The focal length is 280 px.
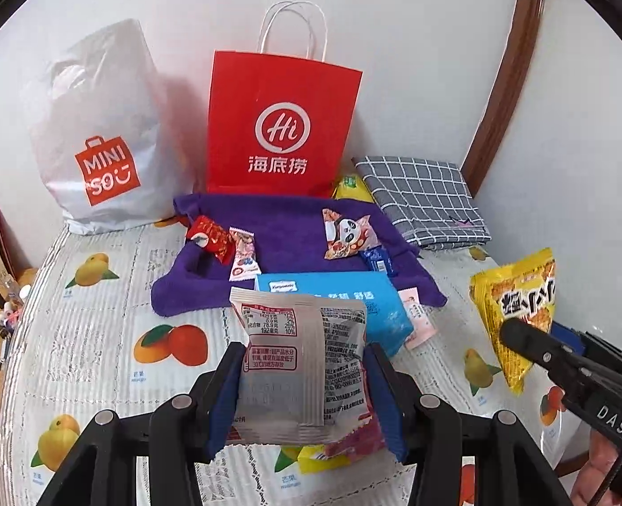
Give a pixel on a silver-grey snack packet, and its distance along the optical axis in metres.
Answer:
(305, 362), 0.100 metres

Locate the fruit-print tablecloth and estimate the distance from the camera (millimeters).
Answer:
[86, 326], 231 millimeters

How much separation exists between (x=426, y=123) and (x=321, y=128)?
1.108 feet

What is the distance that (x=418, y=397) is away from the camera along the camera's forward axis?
74 millimetres

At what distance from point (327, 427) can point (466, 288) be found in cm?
43.8

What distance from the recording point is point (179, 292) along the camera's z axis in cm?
27.1

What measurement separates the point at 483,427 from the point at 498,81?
838 millimetres

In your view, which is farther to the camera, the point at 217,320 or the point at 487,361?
the point at 487,361

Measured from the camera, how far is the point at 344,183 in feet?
1.730

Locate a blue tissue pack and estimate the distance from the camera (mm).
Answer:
(382, 314), 266 mm

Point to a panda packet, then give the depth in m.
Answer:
(347, 232), 0.403 m

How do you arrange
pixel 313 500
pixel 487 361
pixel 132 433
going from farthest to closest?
pixel 487 361
pixel 313 500
pixel 132 433

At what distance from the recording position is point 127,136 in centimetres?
28.1

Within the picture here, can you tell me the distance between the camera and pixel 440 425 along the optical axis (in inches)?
2.32

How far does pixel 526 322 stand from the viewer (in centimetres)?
12.7

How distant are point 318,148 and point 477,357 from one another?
1.325ft

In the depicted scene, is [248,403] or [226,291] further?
[226,291]

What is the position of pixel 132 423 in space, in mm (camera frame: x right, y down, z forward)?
(-56, 52, 60)

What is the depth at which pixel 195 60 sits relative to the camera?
35.6cm

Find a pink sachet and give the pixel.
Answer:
[419, 322]

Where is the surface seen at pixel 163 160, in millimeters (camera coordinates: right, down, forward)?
(-210, -138, 340)

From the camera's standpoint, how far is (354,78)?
37.1 cm

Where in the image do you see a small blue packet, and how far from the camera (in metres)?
(378,259), 0.399 metres
